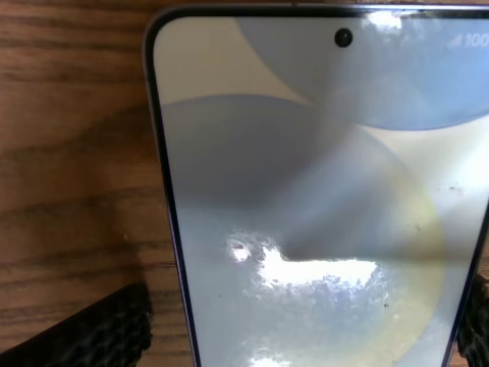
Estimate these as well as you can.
I'm aiming for the phone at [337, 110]: left or right from here?
Right.
